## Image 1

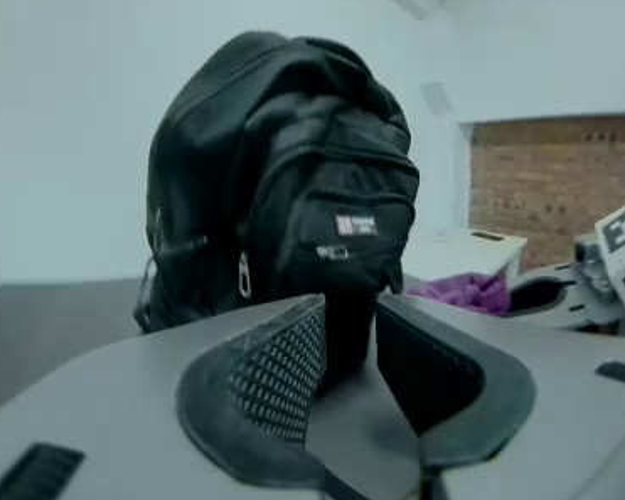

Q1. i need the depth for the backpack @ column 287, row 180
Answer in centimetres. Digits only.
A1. 20.5

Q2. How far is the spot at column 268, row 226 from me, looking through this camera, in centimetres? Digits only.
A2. 21.4

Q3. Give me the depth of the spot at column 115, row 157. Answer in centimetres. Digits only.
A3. 62.2

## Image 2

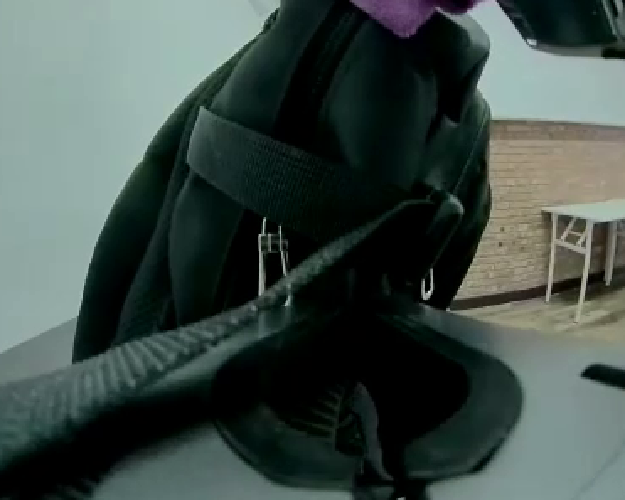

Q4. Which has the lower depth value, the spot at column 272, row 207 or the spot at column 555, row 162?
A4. spot at column 272, row 207

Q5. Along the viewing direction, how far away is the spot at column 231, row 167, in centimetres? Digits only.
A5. 9.0

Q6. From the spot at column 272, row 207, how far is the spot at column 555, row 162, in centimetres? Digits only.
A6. 237.4

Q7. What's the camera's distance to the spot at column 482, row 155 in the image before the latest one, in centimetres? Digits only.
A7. 132.0

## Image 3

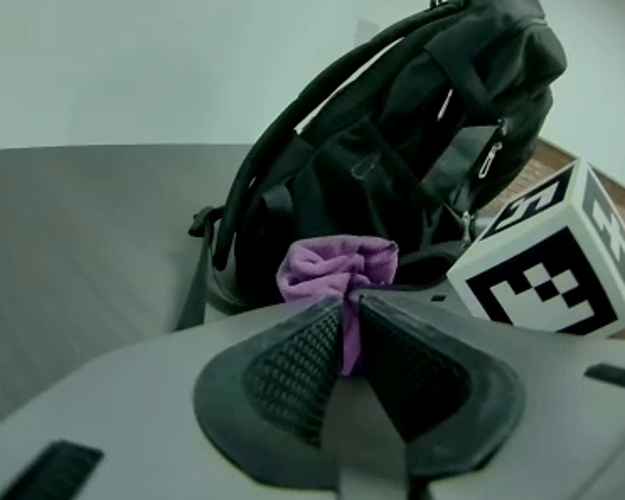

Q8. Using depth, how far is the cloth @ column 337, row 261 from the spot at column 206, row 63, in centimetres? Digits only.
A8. 63.1

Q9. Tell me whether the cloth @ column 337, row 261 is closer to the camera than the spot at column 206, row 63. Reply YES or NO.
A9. YES.

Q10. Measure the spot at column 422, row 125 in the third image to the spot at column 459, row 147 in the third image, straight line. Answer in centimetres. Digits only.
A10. 4.6

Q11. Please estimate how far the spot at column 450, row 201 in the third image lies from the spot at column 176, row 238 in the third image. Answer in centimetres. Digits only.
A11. 33.6

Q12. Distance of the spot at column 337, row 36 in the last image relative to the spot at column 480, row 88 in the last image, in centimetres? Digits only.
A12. 127.6

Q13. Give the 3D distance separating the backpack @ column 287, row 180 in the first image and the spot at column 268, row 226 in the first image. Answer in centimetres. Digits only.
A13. 4.1

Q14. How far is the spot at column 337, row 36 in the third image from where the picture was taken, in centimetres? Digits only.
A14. 99.8

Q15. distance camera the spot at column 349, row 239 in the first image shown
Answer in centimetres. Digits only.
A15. 27.1

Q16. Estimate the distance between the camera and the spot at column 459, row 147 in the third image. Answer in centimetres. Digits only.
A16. 16.5

